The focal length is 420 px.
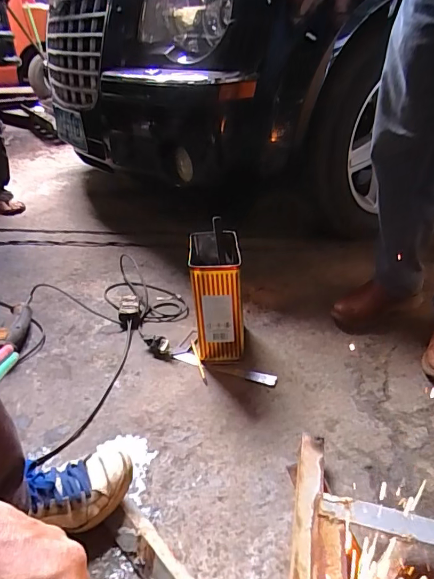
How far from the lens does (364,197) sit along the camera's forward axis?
1522 mm

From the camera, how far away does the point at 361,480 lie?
0.719m

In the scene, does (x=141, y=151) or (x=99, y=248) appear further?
(x=99, y=248)

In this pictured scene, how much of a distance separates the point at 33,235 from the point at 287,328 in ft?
3.628

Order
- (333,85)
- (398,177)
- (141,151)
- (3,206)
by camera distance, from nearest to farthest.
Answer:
(398,177)
(333,85)
(141,151)
(3,206)

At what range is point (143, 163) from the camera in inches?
54.57

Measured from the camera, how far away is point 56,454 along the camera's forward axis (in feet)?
2.455

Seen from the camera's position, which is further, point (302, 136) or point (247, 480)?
point (302, 136)

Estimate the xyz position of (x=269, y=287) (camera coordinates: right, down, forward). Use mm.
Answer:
(163, -7, 1311)

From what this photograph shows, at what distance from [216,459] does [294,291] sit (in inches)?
23.40

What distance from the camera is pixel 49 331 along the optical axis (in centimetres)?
108.3

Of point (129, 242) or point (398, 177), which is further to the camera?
point (129, 242)

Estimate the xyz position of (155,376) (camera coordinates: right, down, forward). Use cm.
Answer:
(-13.6, 19.2, 93.4)

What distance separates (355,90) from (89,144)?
1002 mm

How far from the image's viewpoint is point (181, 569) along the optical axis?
0.577m

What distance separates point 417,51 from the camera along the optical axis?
77.6 centimetres

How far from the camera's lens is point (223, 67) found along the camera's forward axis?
110.3 cm

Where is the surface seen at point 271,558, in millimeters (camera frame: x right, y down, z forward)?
(79, 387, 606)

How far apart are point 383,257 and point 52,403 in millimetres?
878

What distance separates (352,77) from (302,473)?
1.070m

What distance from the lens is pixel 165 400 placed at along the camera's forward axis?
86.7 cm

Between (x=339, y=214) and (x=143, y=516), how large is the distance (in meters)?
1.252

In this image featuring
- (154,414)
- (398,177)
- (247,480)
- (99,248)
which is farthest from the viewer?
(99,248)
